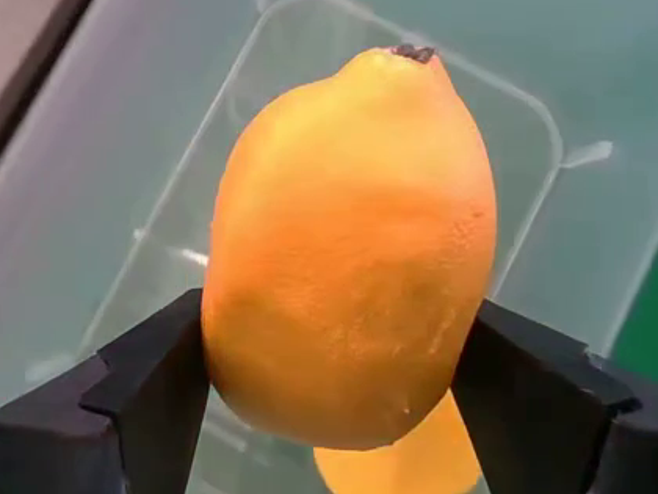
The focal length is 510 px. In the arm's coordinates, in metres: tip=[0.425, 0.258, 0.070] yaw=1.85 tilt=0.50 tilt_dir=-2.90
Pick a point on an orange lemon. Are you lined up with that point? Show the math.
Orange lemon: pixel (347, 243)
Where the gripper would land: (327, 321)
Error right in the image: about -0.001 m
Error up in the image: about 0.012 m
Image right, in the arm's axes = (cos(yaw), sin(yaw)) = (cos(1.85), sin(1.85)) = (-0.276, 0.961)
Image up, in the arm's axes = (-sin(yaw), cos(yaw)) = (-0.961, -0.276)
Move = error right * image right + error up * image up = -0.001 * (-0.276, 0.961) + 0.012 * (-0.961, -0.276) = (-0.011, -0.004) m
Target = tip + move = (0.425, 0.258) + (-0.011, -0.004) = (0.414, 0.254) m
Length of the move = sqrt((-0.011)^2 + (-0.004)^2) = 0.012 m
Lined up (within 0.02 m)? 0.012 < 0.02, so yes
